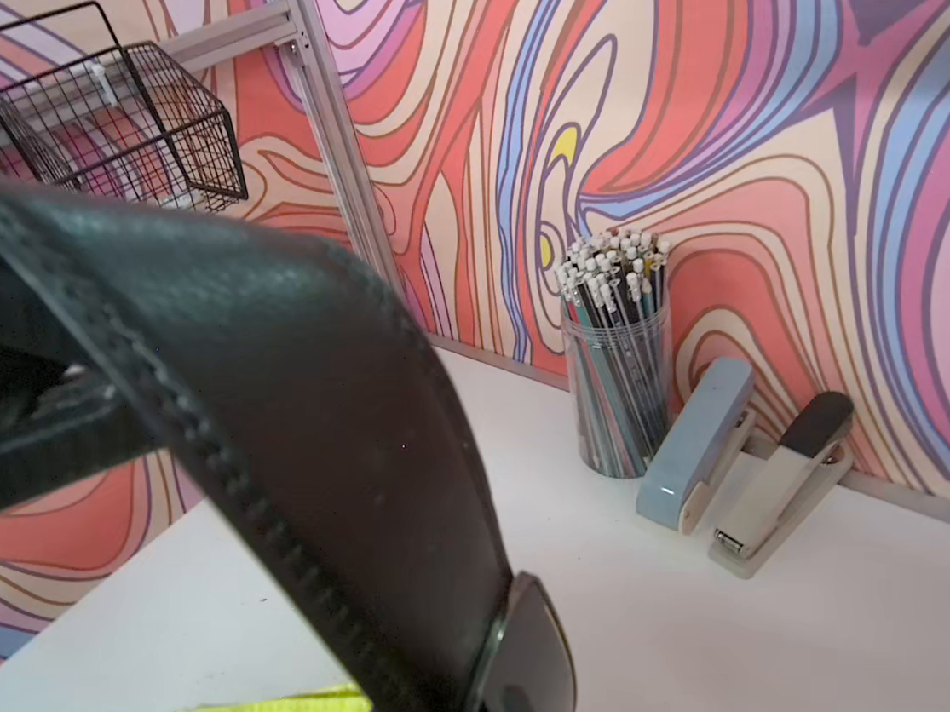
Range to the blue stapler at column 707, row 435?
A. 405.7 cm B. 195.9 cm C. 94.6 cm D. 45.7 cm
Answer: D. 45.7 cm
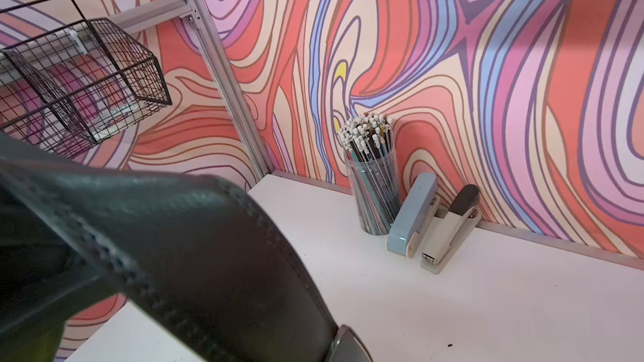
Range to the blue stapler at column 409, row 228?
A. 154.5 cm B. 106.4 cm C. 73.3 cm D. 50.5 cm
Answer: D. 50.5 cm
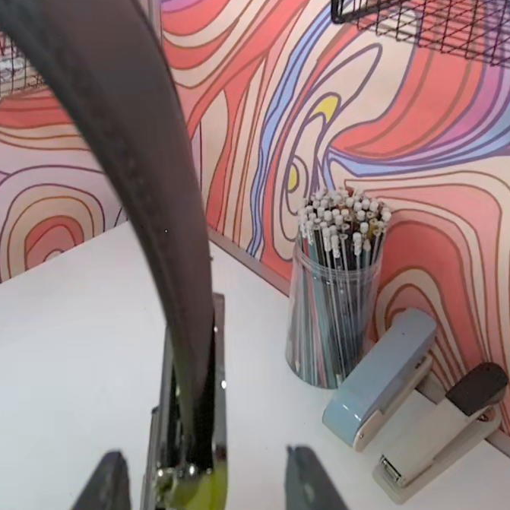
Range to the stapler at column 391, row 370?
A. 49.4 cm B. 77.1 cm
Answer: A. 49.4 cm
